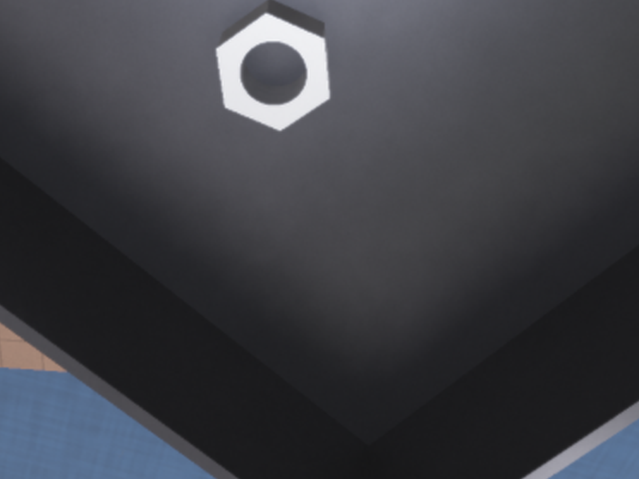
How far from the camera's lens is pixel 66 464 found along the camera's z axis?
0.39m

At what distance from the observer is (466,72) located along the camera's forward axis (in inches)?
11.98

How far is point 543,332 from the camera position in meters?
0.34

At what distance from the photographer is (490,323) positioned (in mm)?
351

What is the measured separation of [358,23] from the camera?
0.30 meters

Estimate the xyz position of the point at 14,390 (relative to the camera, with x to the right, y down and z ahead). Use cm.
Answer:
(-12.1, 6.0, 37.5)

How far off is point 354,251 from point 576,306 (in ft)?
0.26

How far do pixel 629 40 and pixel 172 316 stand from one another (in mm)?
175

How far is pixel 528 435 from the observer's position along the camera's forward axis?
1.026ft

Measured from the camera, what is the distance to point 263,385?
35.1cm

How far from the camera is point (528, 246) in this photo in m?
0.34

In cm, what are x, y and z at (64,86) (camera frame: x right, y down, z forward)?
(-8.3, -5.0, 30.8)
